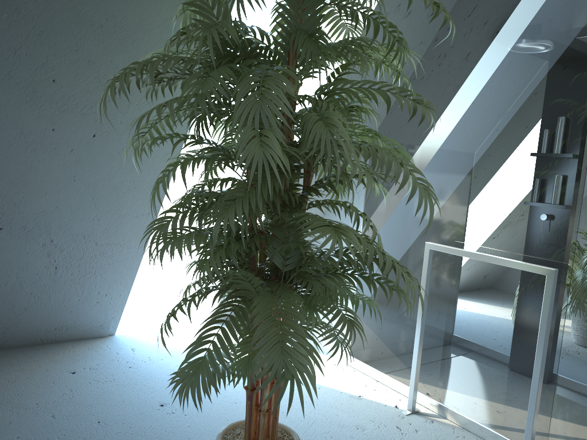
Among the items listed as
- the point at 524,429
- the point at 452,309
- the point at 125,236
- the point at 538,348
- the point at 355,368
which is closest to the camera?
the point at 538,348

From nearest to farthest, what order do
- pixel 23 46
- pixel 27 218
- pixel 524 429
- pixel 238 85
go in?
pixel 238 85
pixel 23 46
pixel 524 429
pixel 27 218

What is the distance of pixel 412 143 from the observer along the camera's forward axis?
2693 mm

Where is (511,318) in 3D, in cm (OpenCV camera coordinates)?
(96, 43, 223)

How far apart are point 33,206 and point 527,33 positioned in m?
2.30

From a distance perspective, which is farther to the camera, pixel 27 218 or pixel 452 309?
pixel 452 309

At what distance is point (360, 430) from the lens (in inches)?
91.5

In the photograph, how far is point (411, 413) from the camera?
2.53 meters

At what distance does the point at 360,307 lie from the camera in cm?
301

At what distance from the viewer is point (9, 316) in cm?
274

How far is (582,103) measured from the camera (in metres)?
1.99

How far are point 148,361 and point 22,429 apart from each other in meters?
0.84

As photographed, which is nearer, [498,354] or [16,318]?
[498,354]

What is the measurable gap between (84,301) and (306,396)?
4.49 feet

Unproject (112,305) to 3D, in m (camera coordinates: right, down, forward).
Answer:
(-1.09, 0.51, 3.04)

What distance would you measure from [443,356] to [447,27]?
5.34 ft

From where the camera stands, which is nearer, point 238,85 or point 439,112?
point 238,85

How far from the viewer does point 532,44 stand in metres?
2.16

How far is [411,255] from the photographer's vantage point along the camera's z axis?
8.83 feet

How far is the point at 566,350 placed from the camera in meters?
3.03

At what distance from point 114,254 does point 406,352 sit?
5.42ft

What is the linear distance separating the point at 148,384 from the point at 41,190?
110 cm

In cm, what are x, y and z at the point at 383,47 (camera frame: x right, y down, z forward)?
(31, -59, 173)
